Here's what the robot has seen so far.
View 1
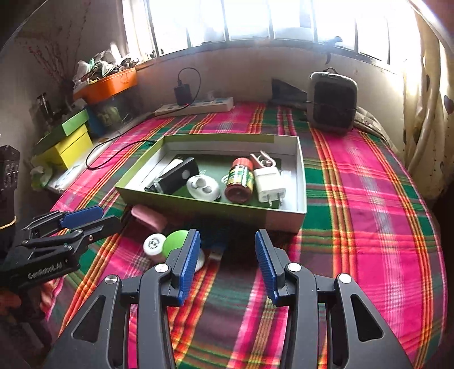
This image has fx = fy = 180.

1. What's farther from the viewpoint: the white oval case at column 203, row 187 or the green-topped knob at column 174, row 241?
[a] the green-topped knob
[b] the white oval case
b
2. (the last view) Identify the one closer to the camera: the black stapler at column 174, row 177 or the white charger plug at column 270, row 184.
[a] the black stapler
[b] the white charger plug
b
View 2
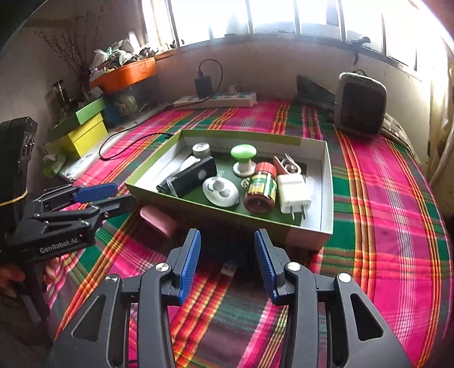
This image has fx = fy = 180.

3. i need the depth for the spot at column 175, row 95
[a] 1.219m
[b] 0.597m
b
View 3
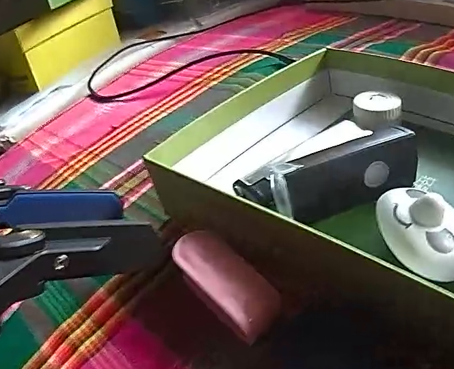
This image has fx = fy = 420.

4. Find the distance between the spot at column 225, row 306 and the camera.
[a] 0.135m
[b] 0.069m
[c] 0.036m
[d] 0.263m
a
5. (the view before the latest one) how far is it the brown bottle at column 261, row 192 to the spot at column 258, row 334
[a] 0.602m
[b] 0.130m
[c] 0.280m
b
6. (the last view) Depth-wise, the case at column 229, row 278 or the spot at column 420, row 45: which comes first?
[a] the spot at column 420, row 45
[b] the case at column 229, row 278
b
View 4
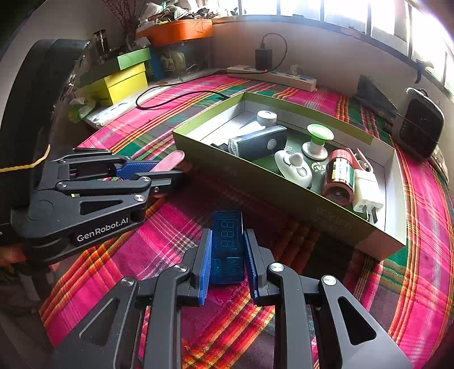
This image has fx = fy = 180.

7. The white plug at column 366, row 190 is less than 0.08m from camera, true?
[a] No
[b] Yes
a
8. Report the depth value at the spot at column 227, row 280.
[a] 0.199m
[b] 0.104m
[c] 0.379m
b
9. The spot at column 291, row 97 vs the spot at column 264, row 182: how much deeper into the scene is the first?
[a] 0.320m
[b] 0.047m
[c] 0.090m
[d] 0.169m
d
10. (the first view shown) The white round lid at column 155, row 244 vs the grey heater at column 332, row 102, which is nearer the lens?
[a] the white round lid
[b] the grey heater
a
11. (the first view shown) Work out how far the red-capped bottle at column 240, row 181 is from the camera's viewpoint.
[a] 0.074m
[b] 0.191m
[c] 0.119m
b
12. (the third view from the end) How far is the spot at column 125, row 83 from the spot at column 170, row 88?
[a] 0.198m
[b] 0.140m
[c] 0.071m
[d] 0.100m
a
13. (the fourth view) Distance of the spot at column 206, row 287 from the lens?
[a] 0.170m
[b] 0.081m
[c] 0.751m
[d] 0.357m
b
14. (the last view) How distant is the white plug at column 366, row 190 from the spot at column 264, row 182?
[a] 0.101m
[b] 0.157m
a
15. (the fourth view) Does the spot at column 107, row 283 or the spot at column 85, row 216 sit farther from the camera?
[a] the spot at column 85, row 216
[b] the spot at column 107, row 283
b
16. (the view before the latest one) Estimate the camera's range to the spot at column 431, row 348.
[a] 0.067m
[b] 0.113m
b
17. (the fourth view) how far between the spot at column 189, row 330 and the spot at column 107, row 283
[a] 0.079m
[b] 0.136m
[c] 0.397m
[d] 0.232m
a
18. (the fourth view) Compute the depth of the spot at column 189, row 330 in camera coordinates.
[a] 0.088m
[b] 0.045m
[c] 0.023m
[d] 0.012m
a
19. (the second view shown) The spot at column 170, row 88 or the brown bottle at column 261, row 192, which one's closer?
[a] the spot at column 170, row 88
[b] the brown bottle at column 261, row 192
b
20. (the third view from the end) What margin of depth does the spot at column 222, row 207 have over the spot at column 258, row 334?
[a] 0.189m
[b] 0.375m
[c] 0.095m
c
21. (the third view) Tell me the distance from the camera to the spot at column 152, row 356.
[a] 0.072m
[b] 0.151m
b
